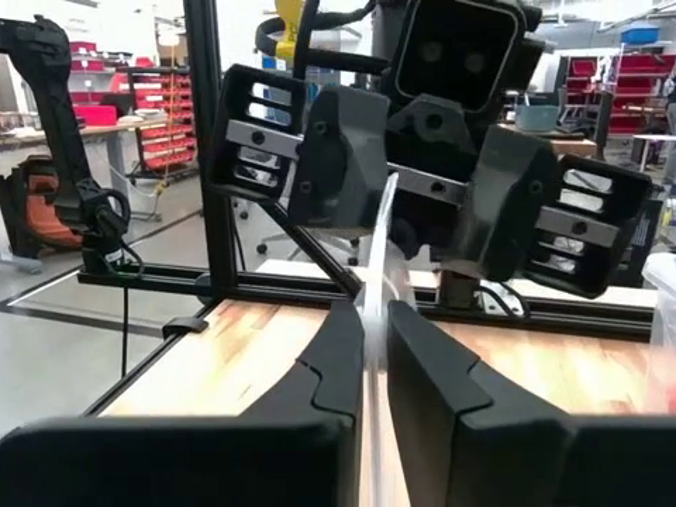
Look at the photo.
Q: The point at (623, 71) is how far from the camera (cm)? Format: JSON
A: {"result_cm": 434.0}
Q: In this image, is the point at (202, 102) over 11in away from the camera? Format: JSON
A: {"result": true}
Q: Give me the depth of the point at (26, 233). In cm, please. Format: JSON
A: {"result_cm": 273.4}
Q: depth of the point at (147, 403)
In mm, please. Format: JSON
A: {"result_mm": 488}
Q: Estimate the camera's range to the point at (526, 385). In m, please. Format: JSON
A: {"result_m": 0.527}
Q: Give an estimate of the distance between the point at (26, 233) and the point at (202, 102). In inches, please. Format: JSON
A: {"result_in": 107.0}
